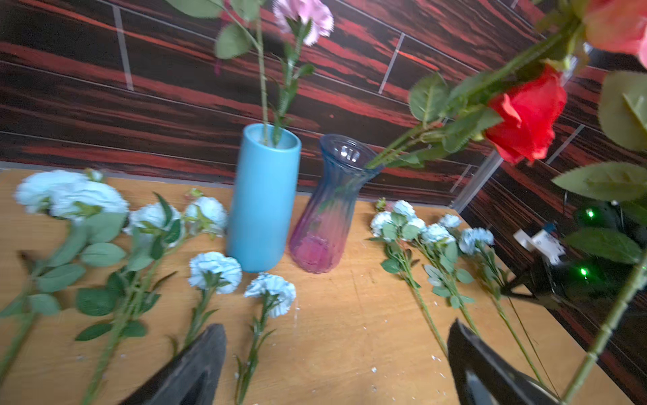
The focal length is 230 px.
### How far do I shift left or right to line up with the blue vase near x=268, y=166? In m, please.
0.077 metres left

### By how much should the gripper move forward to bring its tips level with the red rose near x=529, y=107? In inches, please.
5.0 inches

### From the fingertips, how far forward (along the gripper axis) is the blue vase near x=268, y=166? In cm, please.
20.5 centimetres

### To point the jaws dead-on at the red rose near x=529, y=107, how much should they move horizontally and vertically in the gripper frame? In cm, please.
15.3 centimetres right, then 7.2 centimetres up

